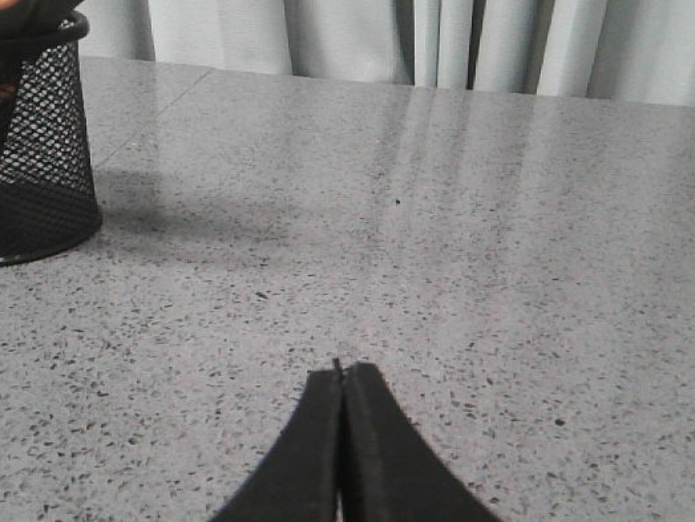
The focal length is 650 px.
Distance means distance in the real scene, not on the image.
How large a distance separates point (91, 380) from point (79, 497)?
5.0cm

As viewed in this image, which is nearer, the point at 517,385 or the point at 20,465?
the point at 20,465

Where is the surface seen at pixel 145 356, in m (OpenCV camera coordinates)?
(-0.074, 0.035, 0.239)

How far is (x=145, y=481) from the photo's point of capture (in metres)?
0.192

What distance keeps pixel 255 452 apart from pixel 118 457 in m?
0.041

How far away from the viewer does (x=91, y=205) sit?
1.025 feet

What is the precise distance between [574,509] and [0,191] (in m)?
0.248

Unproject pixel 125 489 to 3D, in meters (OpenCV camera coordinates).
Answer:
(-0.063, 0.065, 0.189)

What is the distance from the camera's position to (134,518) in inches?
7.14

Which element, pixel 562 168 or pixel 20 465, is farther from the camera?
pixel 562 168

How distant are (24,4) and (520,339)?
0.224 m

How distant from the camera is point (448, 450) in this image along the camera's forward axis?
208mm

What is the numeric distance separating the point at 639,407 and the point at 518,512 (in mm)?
69

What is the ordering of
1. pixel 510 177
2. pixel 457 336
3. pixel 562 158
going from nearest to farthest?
pixel 457 336 → pixel 510 177 → pixel 562 158

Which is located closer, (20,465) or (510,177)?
(20,465)

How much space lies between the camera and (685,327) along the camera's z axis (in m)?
0.273

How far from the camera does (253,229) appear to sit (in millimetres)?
329

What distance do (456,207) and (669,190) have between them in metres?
0.142

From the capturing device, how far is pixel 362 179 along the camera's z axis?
1.277 ft

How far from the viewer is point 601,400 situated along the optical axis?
0.232 meters

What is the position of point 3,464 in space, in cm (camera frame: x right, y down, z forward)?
(-10.1, 5.9, 19.4)

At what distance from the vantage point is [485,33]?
22.64 inches

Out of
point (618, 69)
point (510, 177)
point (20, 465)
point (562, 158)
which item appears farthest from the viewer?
point (618, 69)
